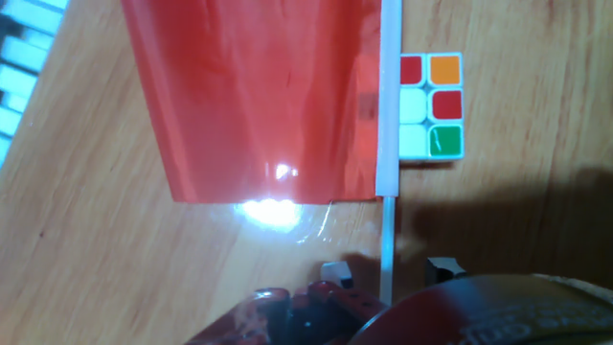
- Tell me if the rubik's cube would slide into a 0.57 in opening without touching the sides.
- No
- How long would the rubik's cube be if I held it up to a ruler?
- ~2.2 in
